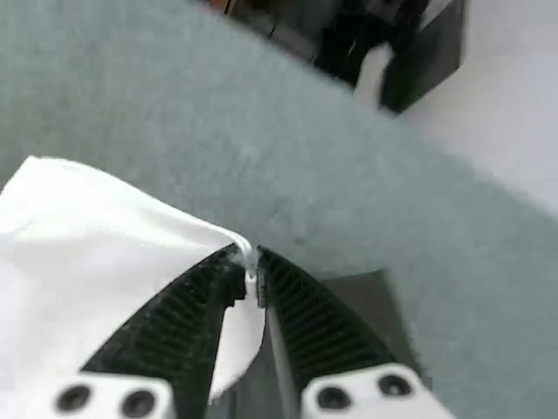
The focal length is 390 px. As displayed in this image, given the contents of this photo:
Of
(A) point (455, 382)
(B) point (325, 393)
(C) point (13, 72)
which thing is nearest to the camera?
(B) point (325, 393)

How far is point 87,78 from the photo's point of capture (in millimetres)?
311

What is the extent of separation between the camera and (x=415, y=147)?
38.4 centimetres

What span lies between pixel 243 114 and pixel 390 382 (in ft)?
0.950

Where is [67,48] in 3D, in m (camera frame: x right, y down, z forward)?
(-0.162, -0.123, 0.312)

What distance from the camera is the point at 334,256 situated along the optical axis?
0.329 metres

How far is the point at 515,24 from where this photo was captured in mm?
722

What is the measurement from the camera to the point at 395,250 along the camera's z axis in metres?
0.349

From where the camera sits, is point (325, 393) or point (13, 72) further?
point (13, 72)

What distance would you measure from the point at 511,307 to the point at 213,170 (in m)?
0.301

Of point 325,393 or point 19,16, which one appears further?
point 19,16

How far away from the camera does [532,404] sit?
0.351 m

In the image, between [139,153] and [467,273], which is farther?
[467,273]

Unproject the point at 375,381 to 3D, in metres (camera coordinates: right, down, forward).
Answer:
(0.020, 0.035, 0.078)

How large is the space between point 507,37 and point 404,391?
84.4 cm

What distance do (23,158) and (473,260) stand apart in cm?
38.4

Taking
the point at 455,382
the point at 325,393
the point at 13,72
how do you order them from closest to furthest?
the point at 325,393 → the point at 13,72 → the point at 455,382

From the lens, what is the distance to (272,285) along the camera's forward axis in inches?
4.58

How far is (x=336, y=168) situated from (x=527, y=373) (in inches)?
9.96

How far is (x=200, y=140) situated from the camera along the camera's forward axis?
1.063ft

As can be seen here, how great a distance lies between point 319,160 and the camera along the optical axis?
35.0 centimetres

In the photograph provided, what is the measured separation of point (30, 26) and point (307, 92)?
0.755ft

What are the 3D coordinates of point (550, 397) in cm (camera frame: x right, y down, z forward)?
(25.3, 17.7, 35.8)
